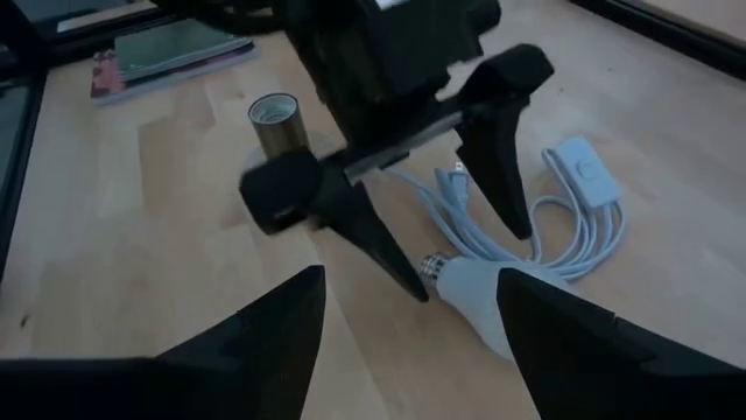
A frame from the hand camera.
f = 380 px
Operator: How do I get my jaws over to the bulb located at (464, 278)? Need all three directions.
Robot: right 4.6 cm / down 7.1 cm / forward 12.0 cm
